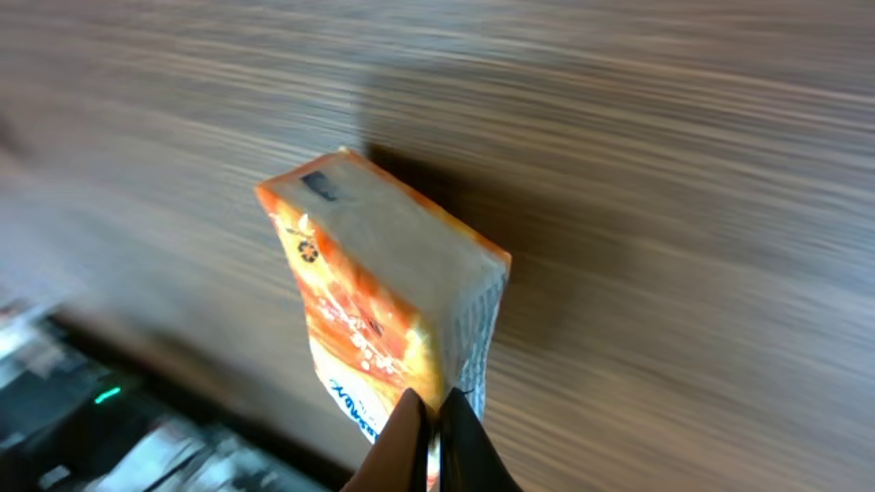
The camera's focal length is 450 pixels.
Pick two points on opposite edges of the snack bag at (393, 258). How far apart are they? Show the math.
Real span ≈ 5.5 cm
Edges: (360, 156), (442, 403)
Span in the image = √((442 − 360)² + (403 − 156)²) = 260 px
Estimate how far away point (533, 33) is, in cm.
7.3
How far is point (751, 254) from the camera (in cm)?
8.1
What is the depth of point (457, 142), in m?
0.094
